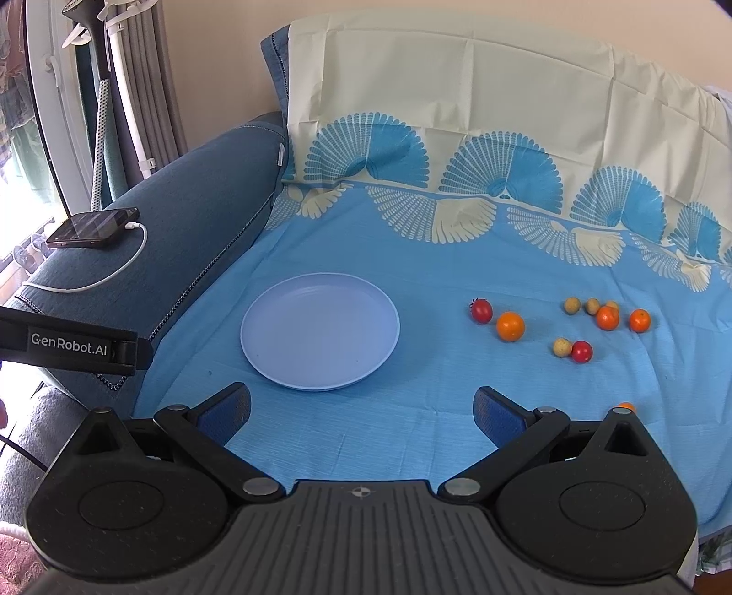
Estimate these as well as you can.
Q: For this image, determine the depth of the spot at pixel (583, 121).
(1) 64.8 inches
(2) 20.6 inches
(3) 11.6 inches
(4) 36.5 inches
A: (2)
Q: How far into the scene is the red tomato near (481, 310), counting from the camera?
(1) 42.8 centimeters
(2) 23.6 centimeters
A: (1)
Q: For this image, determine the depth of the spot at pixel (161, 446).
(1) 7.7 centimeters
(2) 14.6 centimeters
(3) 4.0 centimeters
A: (1)
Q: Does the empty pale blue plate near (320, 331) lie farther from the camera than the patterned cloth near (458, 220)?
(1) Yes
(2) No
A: (2)
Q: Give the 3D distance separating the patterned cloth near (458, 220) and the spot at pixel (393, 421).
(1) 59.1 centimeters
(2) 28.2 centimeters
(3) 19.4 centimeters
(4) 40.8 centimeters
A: (4)
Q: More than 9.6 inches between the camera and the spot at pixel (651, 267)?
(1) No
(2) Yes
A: (2)
